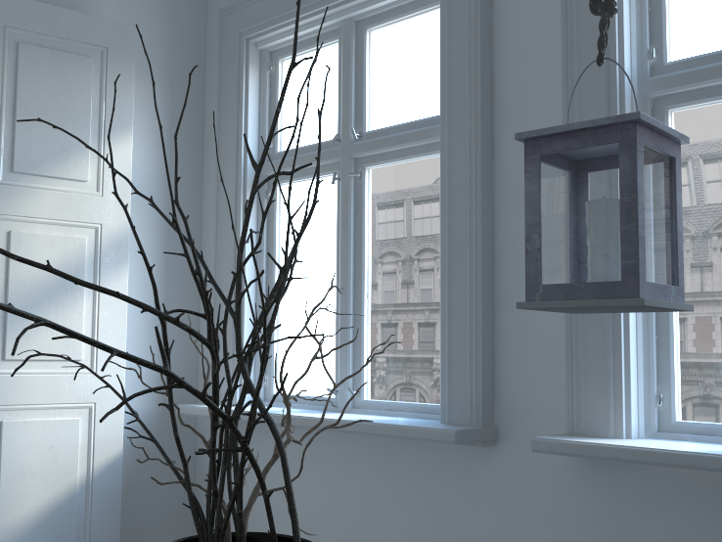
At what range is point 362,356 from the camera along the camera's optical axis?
3.35m

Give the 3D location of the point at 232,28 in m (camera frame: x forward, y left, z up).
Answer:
(3.86, 0.58, 1.08)

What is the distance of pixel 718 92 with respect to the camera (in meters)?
2.51

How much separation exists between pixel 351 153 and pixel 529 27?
34.3 inches

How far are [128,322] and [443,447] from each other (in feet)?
4.98

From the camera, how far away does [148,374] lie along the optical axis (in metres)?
3.76

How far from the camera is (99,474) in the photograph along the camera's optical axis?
339 centimetres

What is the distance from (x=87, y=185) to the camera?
11.3 feet

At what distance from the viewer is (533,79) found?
2.86 m

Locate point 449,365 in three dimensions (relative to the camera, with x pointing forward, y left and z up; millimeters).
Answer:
(2917, -294, -315)

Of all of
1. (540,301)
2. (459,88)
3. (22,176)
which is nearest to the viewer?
(540,301)

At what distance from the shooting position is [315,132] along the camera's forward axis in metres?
3.65

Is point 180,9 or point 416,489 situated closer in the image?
point 416,489

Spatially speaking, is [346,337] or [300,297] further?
[300,297]

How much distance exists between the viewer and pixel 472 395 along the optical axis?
2851mm

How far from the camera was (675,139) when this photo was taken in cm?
158

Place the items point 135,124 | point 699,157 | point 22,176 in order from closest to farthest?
point 699,157, point 22,176, point 135,124

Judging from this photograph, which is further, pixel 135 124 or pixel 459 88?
pixel 135 124

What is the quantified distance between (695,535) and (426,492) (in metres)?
0.92

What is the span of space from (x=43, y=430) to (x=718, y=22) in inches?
106

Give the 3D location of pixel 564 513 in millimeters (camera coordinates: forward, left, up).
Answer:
(2669, -617, -734)

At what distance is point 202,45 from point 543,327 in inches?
88.4

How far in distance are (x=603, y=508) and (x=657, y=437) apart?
27cm
